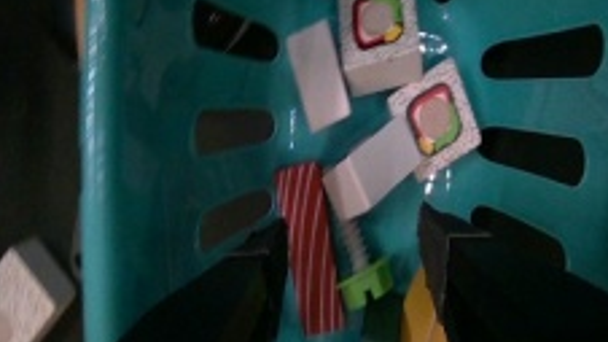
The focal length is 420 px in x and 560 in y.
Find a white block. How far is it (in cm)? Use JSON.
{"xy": [313, 55], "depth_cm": 21.8}
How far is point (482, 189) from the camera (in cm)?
23.8
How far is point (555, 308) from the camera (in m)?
0.081
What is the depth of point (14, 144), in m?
0.249
